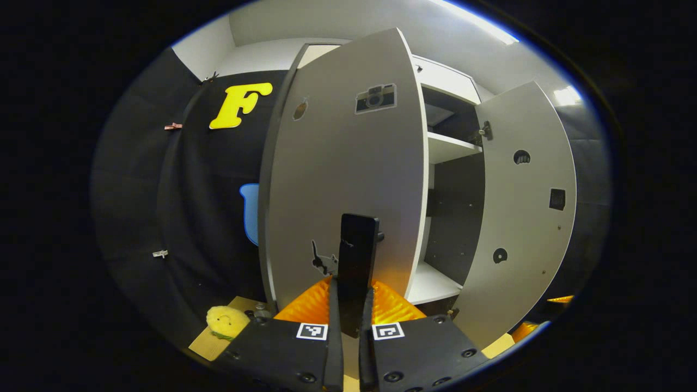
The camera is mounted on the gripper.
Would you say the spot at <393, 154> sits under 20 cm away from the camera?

Yes.

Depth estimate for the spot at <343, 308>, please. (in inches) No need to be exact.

Roughly 4 in.

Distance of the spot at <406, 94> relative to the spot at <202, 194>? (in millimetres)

Roughly 631 mm.

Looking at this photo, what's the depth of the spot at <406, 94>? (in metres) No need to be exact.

Roughly 0.12 m.

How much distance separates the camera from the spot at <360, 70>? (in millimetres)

Roughly 134 mm.

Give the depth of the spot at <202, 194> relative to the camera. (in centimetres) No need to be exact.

Roughly 44 cm.

